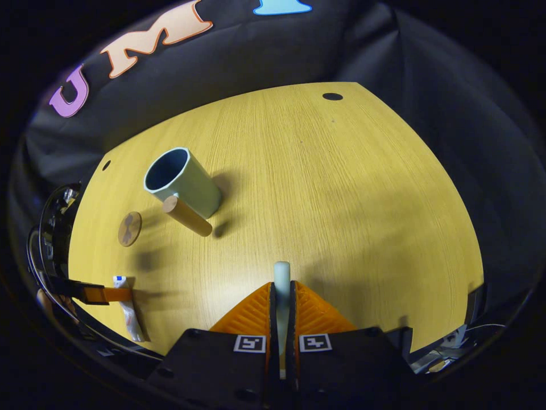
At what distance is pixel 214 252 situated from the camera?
0.240m

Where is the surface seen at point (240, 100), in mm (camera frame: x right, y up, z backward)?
(-104, 360, -464)

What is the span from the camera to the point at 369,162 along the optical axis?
26.3 centimetres

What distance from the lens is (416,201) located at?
0.212 m

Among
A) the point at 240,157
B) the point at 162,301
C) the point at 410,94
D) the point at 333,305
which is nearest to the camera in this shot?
the point at 333,305

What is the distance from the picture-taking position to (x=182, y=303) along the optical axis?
207 mm

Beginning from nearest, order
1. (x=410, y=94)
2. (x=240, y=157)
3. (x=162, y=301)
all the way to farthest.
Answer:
(x=162, y=301)
(x=240, y=157)
(x=410, y=94)

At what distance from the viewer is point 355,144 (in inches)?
11.30

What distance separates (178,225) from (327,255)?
0.239 meters

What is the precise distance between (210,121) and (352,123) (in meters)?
0.357

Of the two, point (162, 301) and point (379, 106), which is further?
point (379, 106)

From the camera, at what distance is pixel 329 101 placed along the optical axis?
1.242 ft

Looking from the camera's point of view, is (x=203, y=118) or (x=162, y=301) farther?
(x=203, y=118)

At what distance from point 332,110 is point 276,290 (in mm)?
419

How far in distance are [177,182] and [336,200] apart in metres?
0.209

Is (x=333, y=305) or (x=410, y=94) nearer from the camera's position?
(x=333, y=305)

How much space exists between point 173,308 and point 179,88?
66.0cm

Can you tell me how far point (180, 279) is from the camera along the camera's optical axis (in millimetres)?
226

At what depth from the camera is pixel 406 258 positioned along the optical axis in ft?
0.589

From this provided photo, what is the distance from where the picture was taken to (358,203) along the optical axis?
233mm

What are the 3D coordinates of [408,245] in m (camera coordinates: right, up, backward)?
(0.179, -0.060, -0.187)

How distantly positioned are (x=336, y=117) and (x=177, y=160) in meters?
0.330

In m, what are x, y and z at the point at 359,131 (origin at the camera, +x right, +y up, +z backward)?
(0.168, 0.165, -0.302)
